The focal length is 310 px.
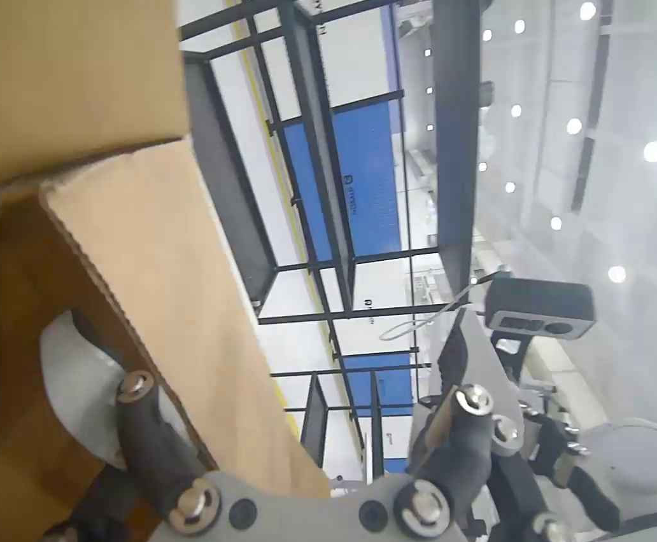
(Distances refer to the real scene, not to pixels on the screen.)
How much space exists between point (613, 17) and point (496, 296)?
4811 mm

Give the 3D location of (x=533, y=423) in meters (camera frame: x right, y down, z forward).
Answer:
(0.151, 0.111, 0.216)

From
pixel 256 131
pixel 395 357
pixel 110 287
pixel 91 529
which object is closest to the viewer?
pixel 91 529

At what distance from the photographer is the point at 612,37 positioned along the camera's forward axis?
10.599 ft

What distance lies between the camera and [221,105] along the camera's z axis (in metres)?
1.007

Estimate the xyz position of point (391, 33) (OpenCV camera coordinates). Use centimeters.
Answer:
(44.7, -167.7, 225.5)

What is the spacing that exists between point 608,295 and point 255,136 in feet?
14.909

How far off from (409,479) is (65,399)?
0.086 meters

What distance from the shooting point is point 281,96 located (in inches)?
103.78

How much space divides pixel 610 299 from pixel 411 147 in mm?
3326

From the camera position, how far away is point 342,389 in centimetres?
357.8

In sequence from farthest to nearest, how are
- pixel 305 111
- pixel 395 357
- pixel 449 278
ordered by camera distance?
pixel 395 357, pixel 449 278, pixel 305 111

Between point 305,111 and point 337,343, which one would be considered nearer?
point 305,111

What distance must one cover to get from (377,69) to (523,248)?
12.495ft

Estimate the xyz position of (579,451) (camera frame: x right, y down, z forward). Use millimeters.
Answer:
(167, 118, 190)

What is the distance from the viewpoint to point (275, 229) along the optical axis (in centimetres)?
276.7

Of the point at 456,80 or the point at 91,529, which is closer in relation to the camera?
the point at 91,529

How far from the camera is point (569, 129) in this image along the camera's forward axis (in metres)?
3.841

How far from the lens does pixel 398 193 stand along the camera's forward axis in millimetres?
2895

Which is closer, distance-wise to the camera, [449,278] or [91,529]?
[91,529]

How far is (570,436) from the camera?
20.8 centimetres

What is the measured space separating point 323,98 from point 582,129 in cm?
427.6

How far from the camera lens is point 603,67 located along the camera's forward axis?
335.2cm
